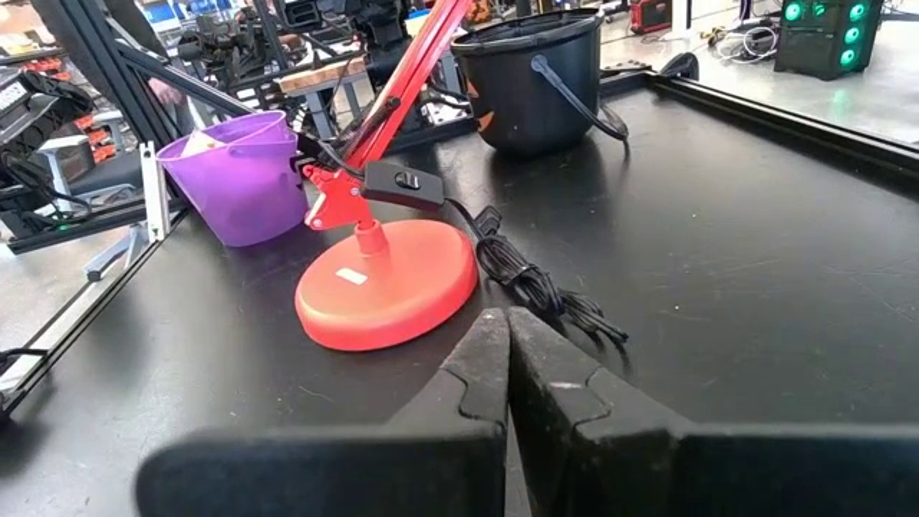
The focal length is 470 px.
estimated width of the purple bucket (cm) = 13
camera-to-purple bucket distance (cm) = 48
